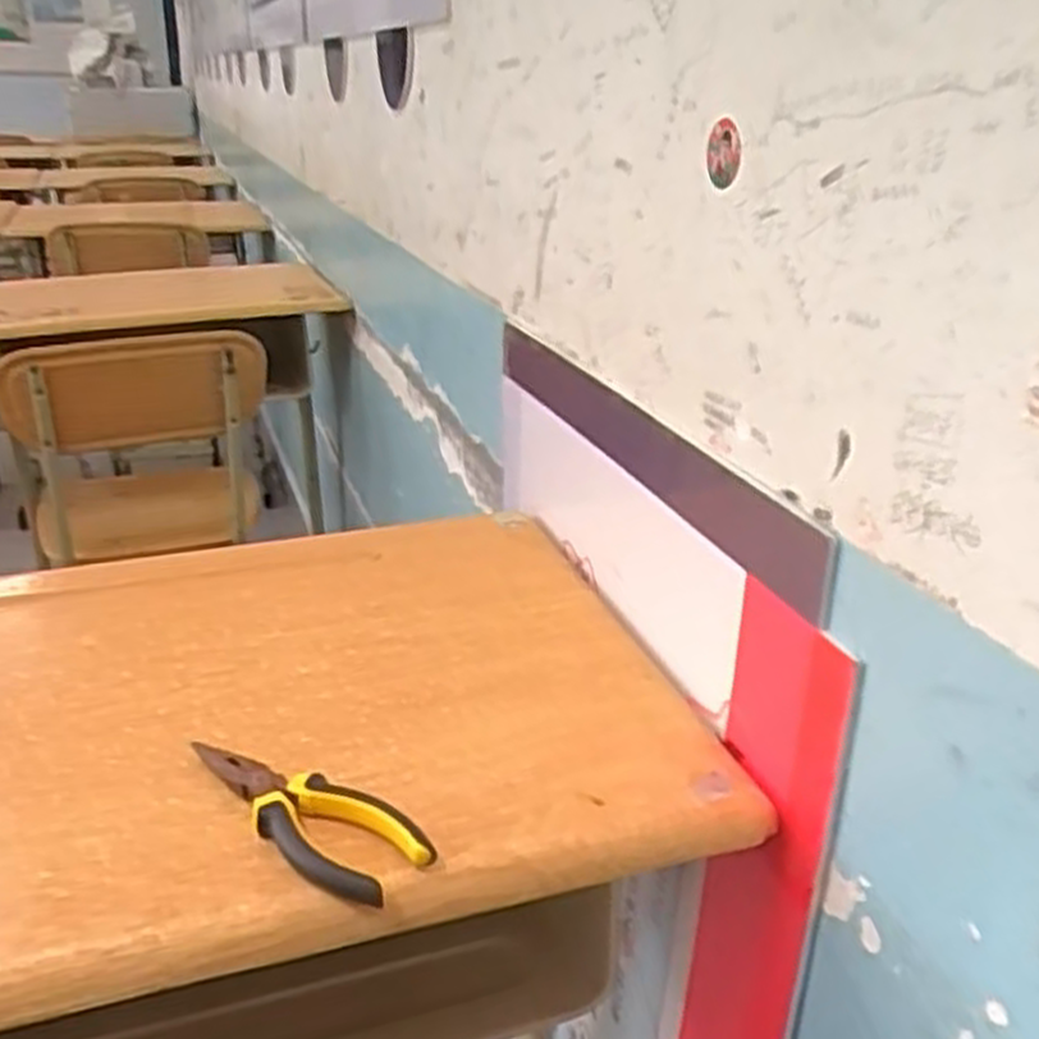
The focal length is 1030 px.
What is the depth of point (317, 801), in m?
0.519
